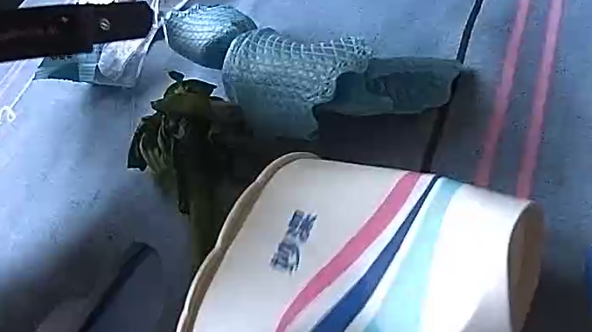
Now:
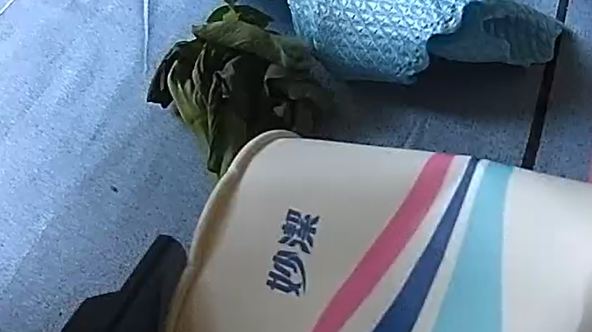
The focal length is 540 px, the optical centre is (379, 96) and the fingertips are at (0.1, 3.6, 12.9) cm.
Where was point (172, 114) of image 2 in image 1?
[148, 173]
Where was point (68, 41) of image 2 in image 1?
[74, 117]
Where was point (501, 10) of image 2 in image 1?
[388, 69]
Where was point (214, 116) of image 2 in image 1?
[177, 169]
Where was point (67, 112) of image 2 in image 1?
[76, 177]
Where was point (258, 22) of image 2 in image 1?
[202, 91]
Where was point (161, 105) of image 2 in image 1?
[138, 168]
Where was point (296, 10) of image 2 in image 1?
[227, 80]
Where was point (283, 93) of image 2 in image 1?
[224, 144]
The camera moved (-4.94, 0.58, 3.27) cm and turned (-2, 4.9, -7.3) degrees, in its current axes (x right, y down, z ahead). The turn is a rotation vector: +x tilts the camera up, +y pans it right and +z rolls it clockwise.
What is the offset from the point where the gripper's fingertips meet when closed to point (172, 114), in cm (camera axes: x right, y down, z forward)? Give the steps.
Match in image 1: (148, 173)
Lens distortion: too large to triangulate
Depth ≈ 18.3 cm
Right of the camera ≈ -7.4 cm
Down from the camera ≈ 0.6 cm
From the fingertips = (right, down, depth) - fingertips = (-7.4, 0.6, 18.3) - (0.1, 3.6, 12.9) = (-7.5, -3.0, 5.4) cm
Between the fingers? no
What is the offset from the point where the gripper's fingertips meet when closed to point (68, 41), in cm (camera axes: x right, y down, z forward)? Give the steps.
Match in image 1: (74, 117)
Lens distortion: too large to triangulate
Depth ≈ 22.5 cm
Right of the camera ≈ -14.8 cm
Down from the camera ≈ -2.6 cm
From the fingertips = (right, down, depth) - fingertips = (-14.8, -2.6, 22.5) - (0.1, 3.6, 12.9) = (-14.9, -6.2, 9.6) cm
Between the fingers? no
